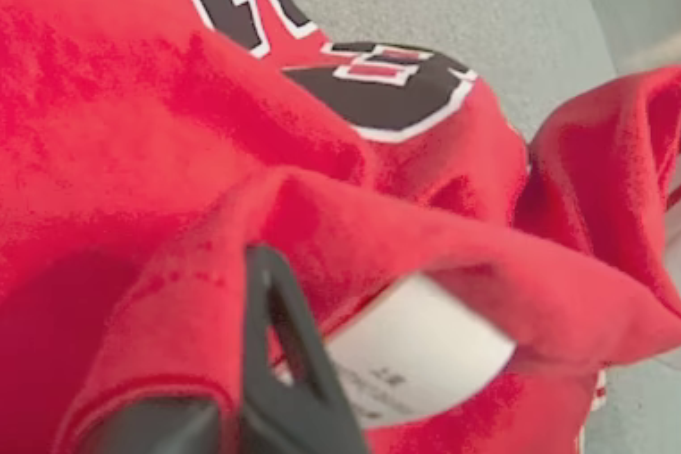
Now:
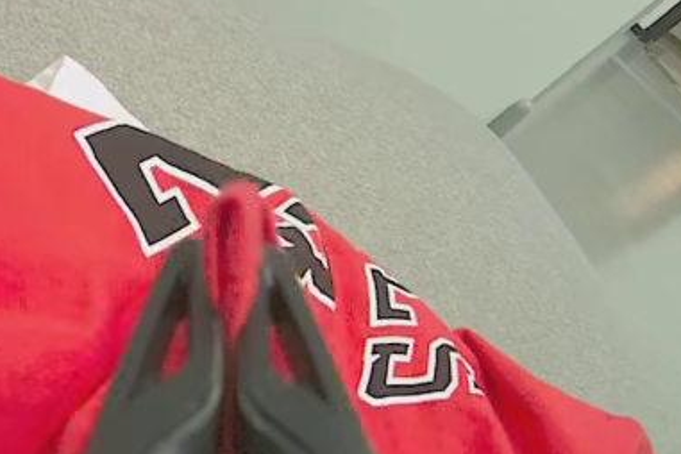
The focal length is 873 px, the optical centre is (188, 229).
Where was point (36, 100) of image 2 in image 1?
out of view
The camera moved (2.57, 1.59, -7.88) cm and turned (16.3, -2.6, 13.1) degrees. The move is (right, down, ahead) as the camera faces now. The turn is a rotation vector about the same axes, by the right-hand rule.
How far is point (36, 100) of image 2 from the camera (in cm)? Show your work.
In image 1: out of view, so can't triangulate
Depth ~ 24.7 cm
